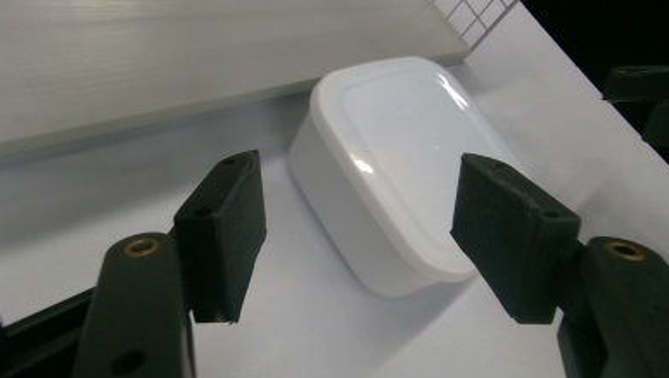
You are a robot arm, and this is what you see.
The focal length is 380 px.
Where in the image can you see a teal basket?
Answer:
This image doesn't seem to have a teal basket in it.
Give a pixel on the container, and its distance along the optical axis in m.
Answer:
(396, 164), 0.18 metres
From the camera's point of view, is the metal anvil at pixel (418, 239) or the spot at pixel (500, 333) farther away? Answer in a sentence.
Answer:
I don't see any metal anvil in this image.
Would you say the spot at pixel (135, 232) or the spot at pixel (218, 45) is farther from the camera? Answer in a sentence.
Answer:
Given the spot at pixel (135, 232) and the spot at pixel (218, 45), the farther one from the lens is the spot at pixel (218, 45).
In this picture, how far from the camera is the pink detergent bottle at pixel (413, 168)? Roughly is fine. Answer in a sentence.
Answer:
The camera can't see the pink detergent bottle from here.
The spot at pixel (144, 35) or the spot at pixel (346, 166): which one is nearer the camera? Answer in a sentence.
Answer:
Measured from the camera, the closer of the spot at pixel (144, 35) and the spot at pixel (346, 166) is the spot at pixel (346, 166).
